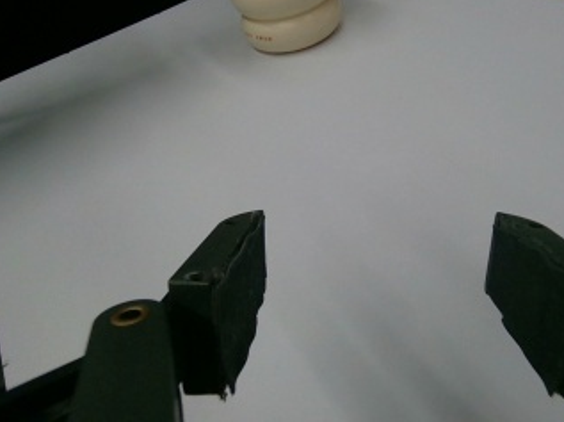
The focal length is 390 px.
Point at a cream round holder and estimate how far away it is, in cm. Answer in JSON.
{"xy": [289, 22], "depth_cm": 35.1}
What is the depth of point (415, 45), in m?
0.342
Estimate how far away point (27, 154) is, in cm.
35.2
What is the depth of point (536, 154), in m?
0.233
